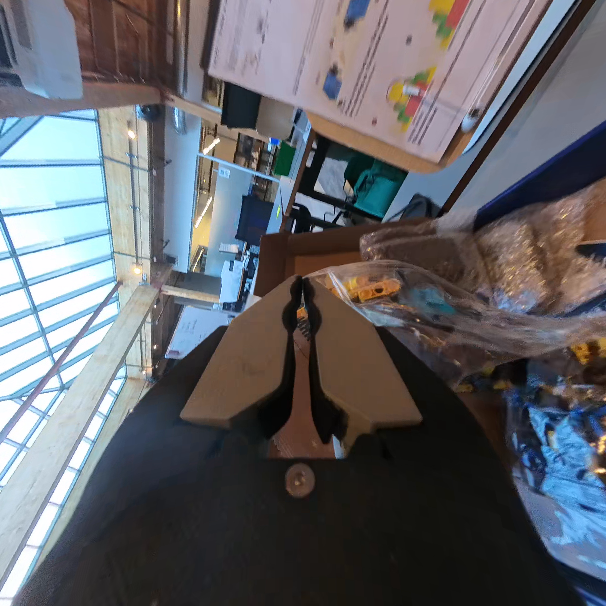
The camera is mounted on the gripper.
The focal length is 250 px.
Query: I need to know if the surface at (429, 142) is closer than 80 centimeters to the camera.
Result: Yes.
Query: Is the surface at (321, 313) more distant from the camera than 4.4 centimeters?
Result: Yes.
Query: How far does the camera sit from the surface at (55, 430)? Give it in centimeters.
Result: 429.7 centimeters.
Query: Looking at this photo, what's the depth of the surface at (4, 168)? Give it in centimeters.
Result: 427.9 centimeters.
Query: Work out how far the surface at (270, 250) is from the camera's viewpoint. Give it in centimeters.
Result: 37.9 centimeters.
